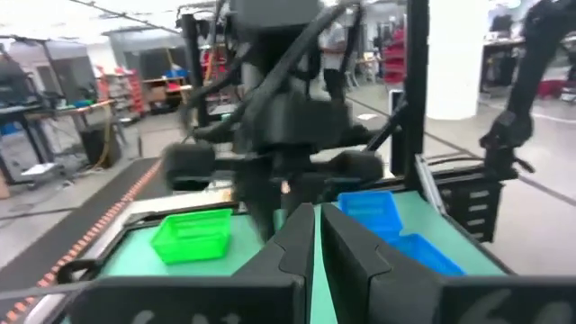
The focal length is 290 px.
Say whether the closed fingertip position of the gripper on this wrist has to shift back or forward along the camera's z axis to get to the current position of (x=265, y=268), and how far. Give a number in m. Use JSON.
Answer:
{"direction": "back", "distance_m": 0.049}

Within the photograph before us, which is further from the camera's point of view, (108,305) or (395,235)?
(395,235)

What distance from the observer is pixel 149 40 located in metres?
4.47

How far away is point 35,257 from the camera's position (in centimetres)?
214.3

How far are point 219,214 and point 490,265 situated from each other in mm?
543

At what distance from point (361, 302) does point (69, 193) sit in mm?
4035

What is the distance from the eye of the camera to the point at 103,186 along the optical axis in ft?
10.81

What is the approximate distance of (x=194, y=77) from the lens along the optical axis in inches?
42.06

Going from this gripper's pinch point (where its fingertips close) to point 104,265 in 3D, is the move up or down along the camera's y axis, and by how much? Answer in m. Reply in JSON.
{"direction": "down", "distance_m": 0.194}

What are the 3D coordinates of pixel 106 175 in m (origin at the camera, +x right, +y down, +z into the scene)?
(-2.311, 0.140, 3.634)

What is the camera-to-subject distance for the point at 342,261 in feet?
0.24

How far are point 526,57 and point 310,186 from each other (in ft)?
2.29

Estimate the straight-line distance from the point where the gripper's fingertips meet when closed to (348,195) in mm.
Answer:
576

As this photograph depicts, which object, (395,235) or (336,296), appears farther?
(395,235)

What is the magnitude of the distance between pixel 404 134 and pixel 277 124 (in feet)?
1.93

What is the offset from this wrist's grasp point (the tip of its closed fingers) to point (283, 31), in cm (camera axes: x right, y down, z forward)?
(-1.5, -10.9, 8.6)

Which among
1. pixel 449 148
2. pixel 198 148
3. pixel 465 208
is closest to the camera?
pixel 198 148

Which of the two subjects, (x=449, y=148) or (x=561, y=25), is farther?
(x=449, y=148)

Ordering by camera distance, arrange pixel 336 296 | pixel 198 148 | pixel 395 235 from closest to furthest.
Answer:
pixel 336 296
pixel 198 148
pixel 395 235

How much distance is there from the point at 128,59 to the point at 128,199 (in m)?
2.61

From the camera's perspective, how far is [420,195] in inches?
28.74

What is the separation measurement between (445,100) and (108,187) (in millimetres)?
4237

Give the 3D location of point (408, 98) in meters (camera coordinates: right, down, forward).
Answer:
(0.270, -0.152, 0.668)

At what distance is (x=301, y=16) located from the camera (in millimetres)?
197

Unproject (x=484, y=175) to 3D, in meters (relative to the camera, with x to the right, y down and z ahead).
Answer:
(0.503, 0.029, 0.750)

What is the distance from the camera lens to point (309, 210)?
0.328 feet

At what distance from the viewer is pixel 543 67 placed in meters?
0.63
